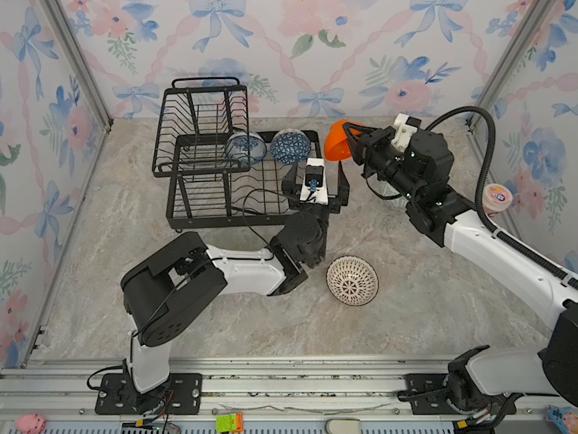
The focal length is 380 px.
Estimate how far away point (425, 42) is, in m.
1.04
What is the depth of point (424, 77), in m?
1.14
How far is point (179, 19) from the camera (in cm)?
99.7
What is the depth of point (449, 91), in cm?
117.3
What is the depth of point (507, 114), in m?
1.11
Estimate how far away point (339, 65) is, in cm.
110.7
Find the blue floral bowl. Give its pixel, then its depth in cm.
(244, 148), 111.5 cm
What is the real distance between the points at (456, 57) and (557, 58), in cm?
23.4
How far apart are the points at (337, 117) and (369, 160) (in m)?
0.56
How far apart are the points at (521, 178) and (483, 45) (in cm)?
37.7
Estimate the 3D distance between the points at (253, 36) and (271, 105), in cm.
24.3
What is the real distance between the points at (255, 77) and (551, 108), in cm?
76.2
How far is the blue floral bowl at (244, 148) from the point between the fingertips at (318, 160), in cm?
36.8
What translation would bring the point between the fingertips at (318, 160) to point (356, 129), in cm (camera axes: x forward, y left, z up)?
-3.2, -7.0, 6.1
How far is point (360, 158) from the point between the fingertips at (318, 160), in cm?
10.2
